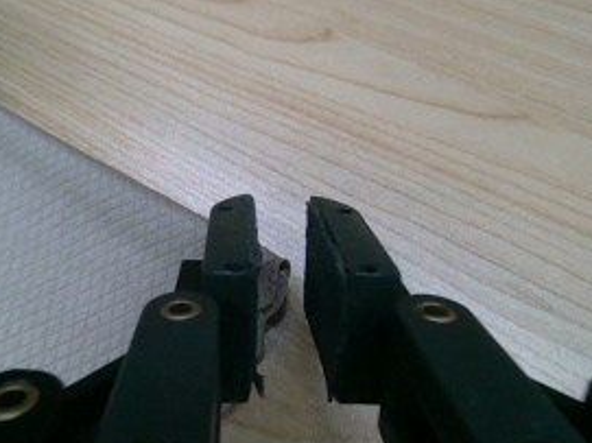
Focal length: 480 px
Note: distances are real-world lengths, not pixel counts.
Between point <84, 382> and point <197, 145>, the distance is 87 millimeters.
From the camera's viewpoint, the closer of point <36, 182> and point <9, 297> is point <9, 297>.
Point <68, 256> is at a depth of 116 millimeters.
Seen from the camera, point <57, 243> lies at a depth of 118 millimeters.
